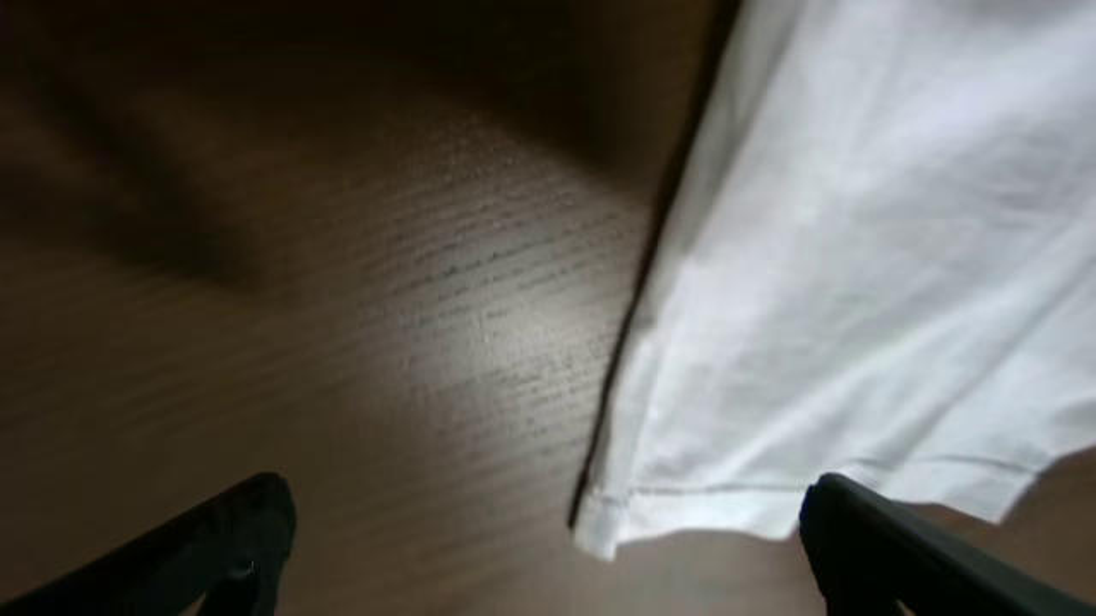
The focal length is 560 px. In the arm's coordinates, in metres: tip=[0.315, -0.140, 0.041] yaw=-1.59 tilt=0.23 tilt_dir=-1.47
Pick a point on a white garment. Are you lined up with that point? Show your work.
White garment: pixel (862, 341)
Where the gripper would land: (503, 359)
Error right in the image ≈ 0.107 m
Error up in the image ≈ -0.007 m, after correcting for the viewing angle (in raw pixels, the point is above the landing spot)
Image right, in the arm's axes = (cos(yaw), sin(yaw)) = (cos(-1.59), sin(-1.59)) = (-0.019, -1.000)
Image up, in the arm's axes = (-sin(yaw), cos(yaw)) = (1.000, -0.019)
Move = error right × image right + error up × image up = 0.107 × (-0.019, -1.000) + (-0.007) × (1.000, -0.019) = (-0.009, -0.107) m
Goal = tip + move = (0.315, -0.140) + (-0.009, -0.107) = (0.306, -0.247) m
Length of the move = √((-0.009)² + (-0.107)²) = 0.107 m
Lined up (within 0.02 m)? 0.107 ≥ 0.02, so no
